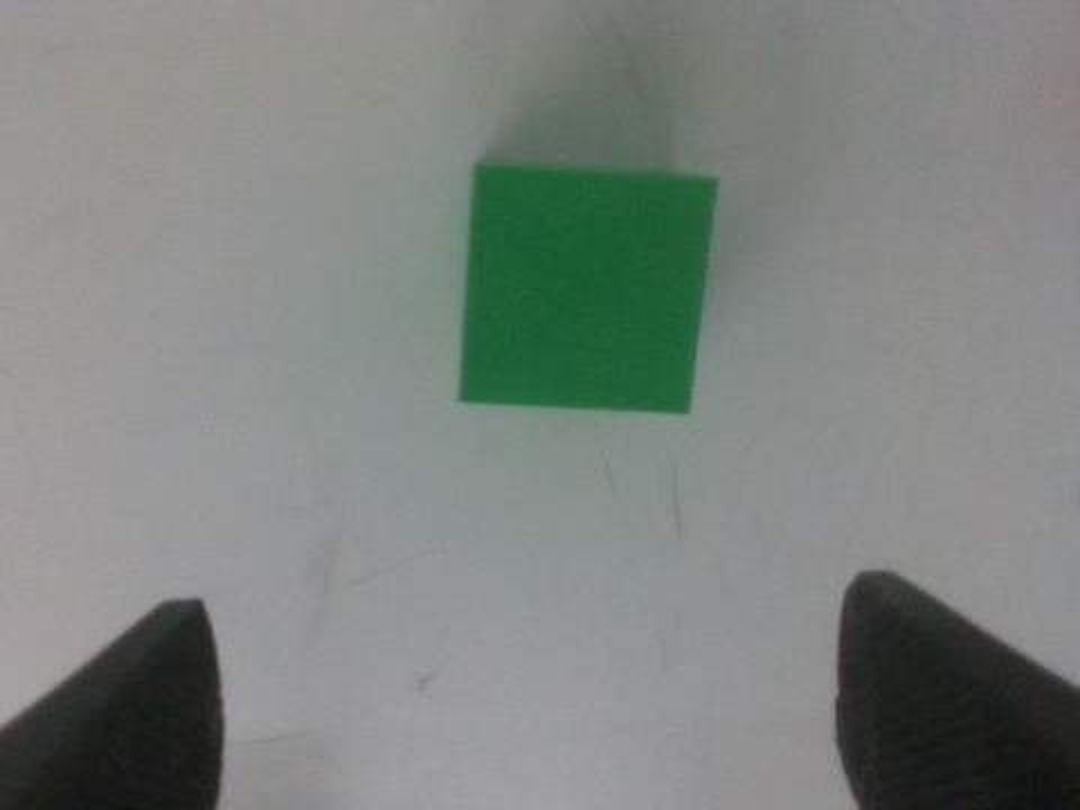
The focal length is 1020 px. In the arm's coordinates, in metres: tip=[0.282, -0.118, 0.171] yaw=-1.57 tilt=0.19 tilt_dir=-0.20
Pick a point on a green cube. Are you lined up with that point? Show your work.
Green cube: at (588, 289)
Where the gripper would land: (504, 415)
Gap right in the picture ~ 0.017 m
Gap up in the picture ~ 0.034 m
Picture right, in the arm's axes = (cos(yaw), sin(yaw)) = (cos(-1.57), sin(-1.57)) = (0.001, -1.000)
Picture up, in the arm's axes = (-sin(yaw), cos(yaw)) = (1.000, 0.001)
Move = gap right * picture right + gap up * picture up = 0.017 * (0.001, -1.000) + 0.034 * (1.000, 0.001) = (0.034, -0.017) m
Target = tip + move = (0.282, -0.118) + (0.034, -0.017) = (0.316, -0.135) m
Length of the move = sqrt(0.034**2 + (-0.017)**2) = 0.038 m
Lined up (within 0.02 m)? 0.038 >= 0.02, so no
